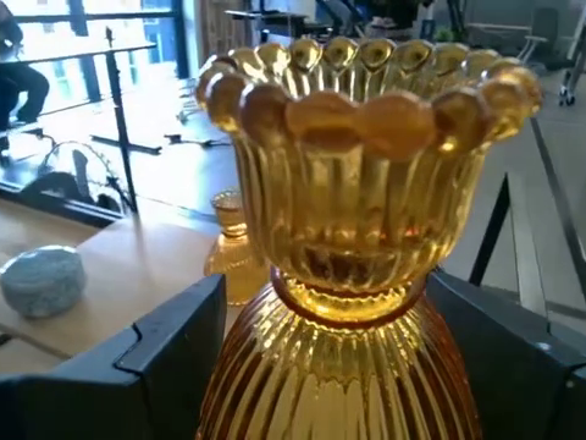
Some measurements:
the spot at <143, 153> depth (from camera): 3040mm
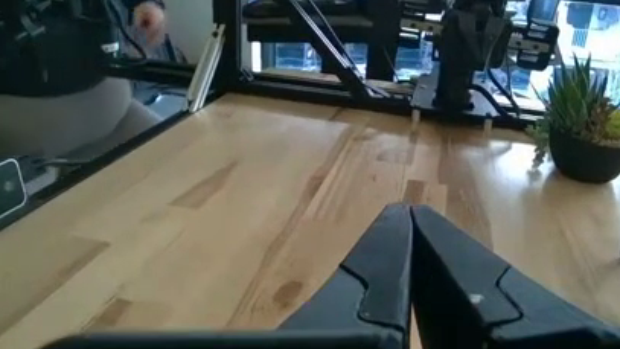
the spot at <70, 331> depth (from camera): 342mm
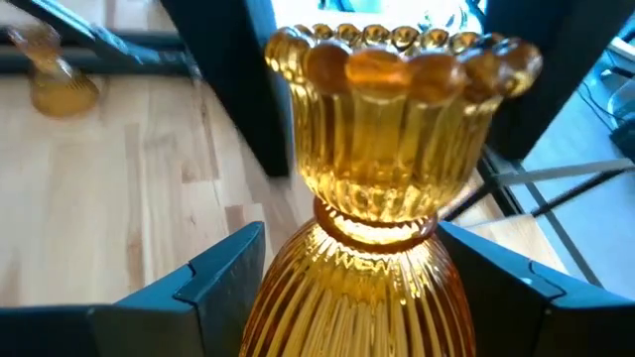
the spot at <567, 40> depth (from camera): 63mm
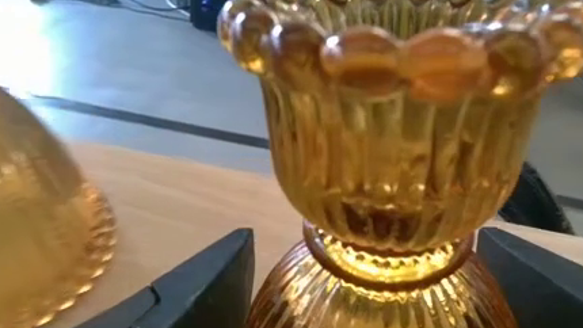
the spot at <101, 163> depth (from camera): 167mm
